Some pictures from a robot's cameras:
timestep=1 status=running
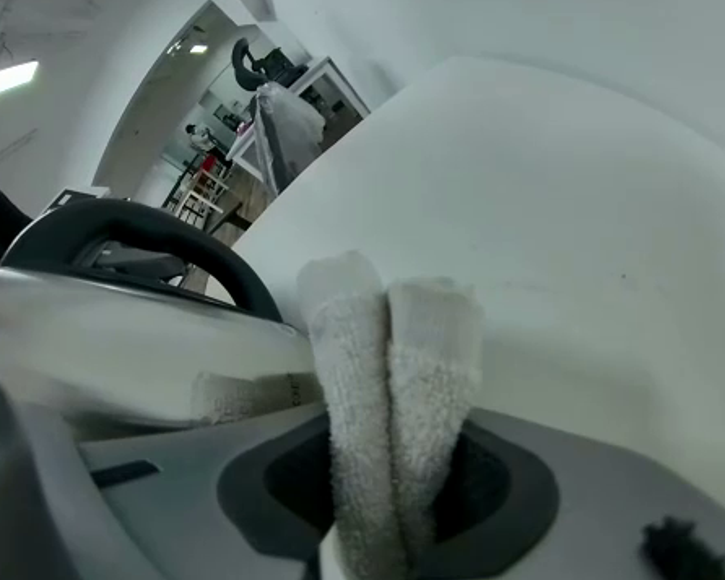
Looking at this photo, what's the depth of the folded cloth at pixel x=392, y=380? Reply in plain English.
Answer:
Around 74 millimeters.
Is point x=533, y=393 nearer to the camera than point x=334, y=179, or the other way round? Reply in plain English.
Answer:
Point x=533, y=393, by the look of it.
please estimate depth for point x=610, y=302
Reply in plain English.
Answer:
Maybe 91 millimeters.
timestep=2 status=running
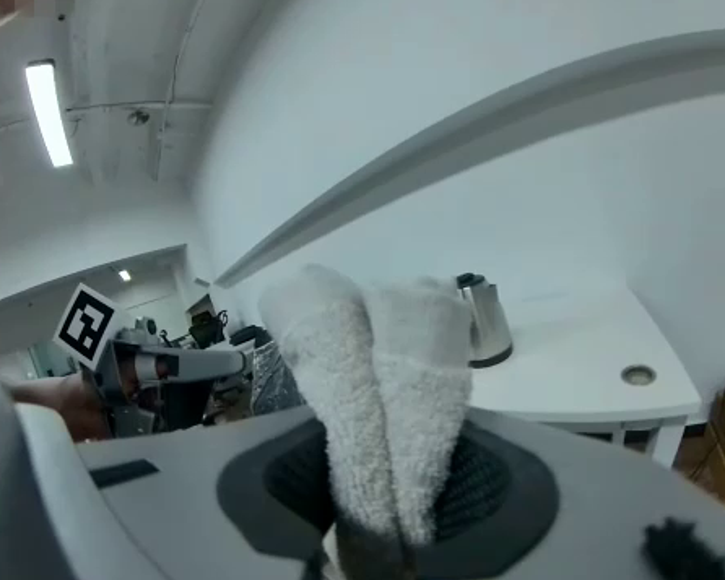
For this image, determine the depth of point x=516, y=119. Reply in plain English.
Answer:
614 millimeters.
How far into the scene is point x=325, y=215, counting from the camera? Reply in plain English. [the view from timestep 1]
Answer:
283 millimeters or so.
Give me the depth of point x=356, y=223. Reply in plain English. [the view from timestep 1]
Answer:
About 241 millimeters.
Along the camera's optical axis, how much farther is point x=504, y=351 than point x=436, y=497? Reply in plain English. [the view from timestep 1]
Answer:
About 51 millimeters further away.
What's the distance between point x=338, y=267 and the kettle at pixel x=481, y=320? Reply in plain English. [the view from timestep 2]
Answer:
My estimate is 1050 millimeters.
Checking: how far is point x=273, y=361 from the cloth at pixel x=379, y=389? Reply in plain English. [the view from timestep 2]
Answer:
roughly 1300 millimeters
